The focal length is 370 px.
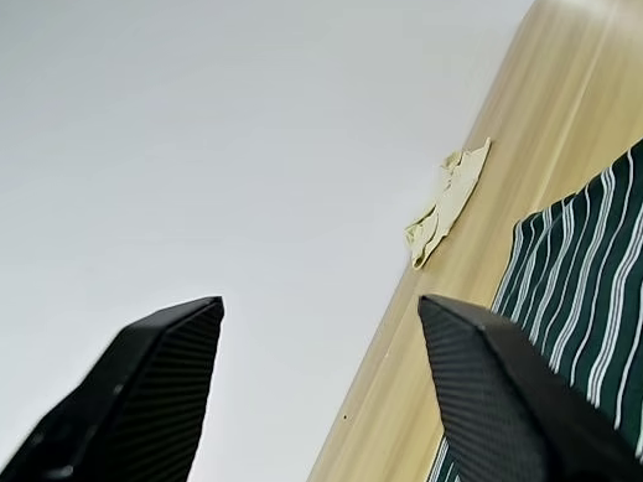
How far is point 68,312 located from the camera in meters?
0.607

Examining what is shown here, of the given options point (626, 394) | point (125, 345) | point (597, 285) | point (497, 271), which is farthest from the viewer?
point (497, 271)

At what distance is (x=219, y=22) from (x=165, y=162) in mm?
308

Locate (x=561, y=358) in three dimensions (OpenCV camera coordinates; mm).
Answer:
(143, 70, 226)

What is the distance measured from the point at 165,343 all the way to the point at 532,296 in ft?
0.977

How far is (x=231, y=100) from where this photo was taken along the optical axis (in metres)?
0.726

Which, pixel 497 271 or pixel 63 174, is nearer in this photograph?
pixel 497 271

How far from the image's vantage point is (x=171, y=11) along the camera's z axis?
2.471 ft

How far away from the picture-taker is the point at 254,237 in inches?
26.82

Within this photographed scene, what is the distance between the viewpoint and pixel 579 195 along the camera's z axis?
0.287m

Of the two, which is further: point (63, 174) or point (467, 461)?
point (63, 174)

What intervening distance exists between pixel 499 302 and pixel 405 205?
40.7 cm

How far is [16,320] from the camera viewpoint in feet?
1.965

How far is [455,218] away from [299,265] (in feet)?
0.907

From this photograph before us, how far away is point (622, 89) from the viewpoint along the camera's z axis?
330mm

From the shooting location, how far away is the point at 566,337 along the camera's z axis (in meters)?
0.232

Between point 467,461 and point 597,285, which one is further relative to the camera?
point 597,285

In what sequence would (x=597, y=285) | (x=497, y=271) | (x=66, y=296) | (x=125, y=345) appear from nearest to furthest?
1. (x=125, y=345)
2. (x=597, y=285)
3. (x=497, y=271)
4. (x=66, y=296)

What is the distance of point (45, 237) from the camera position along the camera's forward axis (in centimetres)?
63.3

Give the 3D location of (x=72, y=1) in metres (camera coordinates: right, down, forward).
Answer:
(-0.489, -0.468, 0.741)

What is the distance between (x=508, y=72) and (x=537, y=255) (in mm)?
558

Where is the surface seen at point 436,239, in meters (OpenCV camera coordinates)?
(0.191, -0.001, 0.631)

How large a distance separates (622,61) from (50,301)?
32.00 inches
